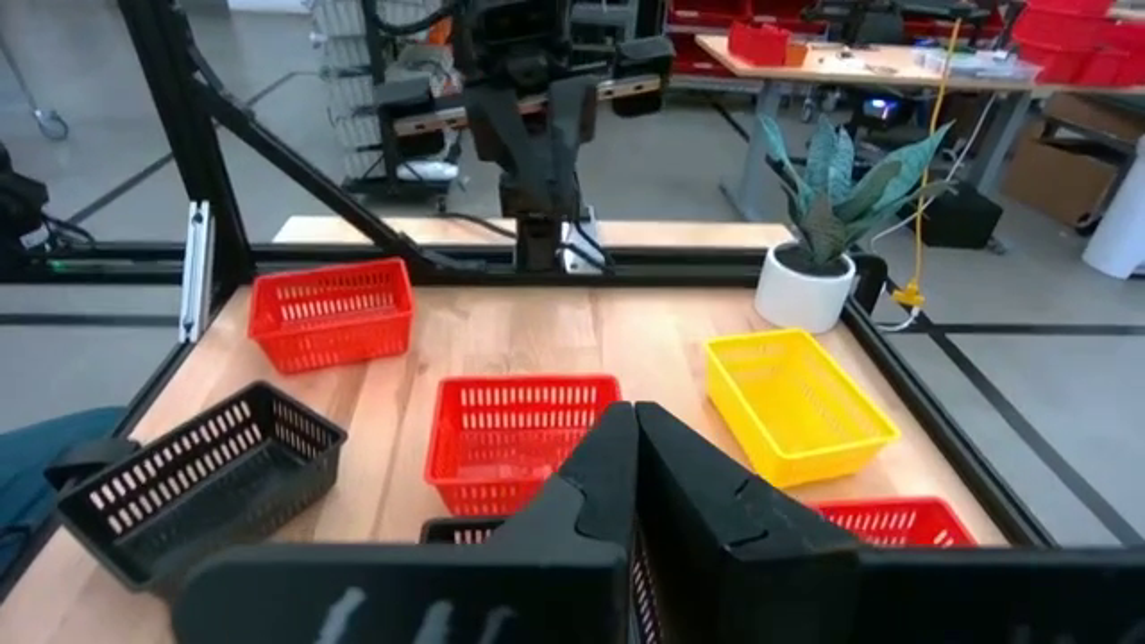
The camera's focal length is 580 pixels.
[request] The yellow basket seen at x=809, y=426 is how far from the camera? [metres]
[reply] The camera is separated from the yellow basket seen at x=809, y=426 by 0.535 m.
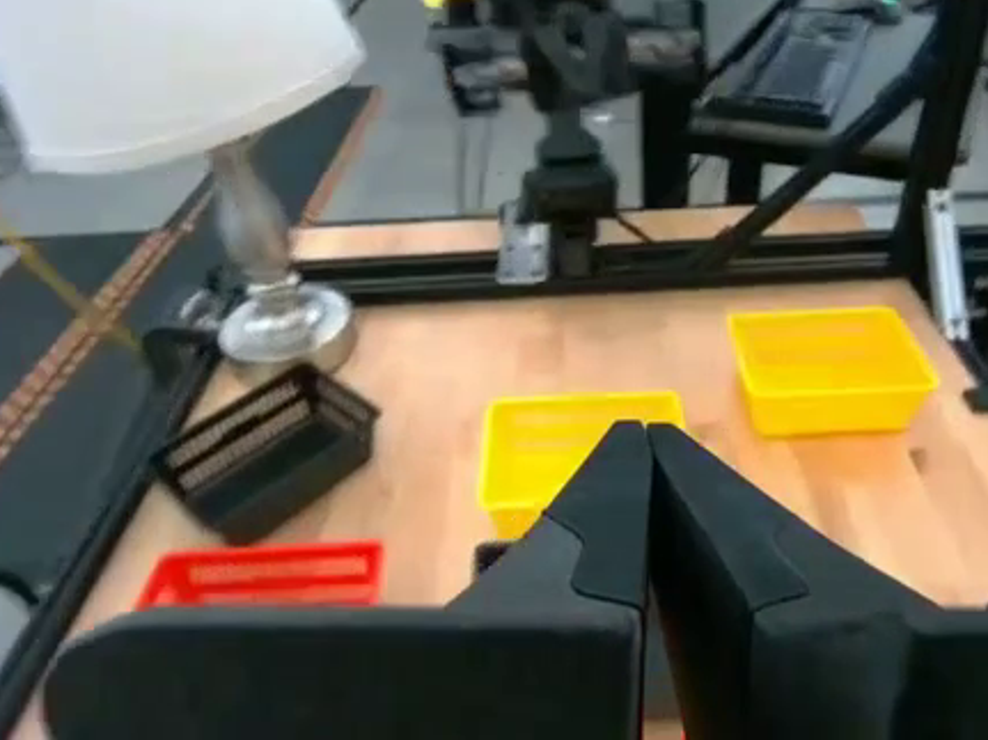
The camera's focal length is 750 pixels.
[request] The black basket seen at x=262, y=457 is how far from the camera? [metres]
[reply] The camera is separated from the black basket seen at x=262, y=457 by 0.616 m.
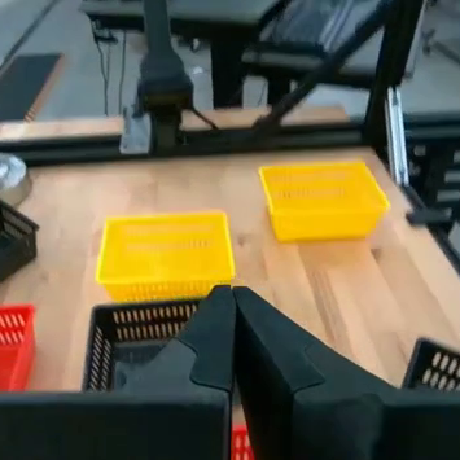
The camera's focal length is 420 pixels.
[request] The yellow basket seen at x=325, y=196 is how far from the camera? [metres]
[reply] The camera is separated from the yellow basket seen at x=325, y=196 by 0.629 m.
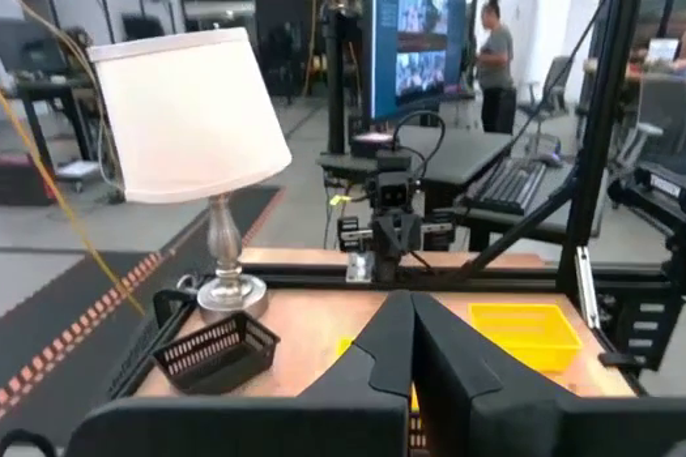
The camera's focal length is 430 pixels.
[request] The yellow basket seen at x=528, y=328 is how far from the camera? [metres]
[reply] The camera is separated from the yellow basket seen at x=528, y=328 by 0.713 m.
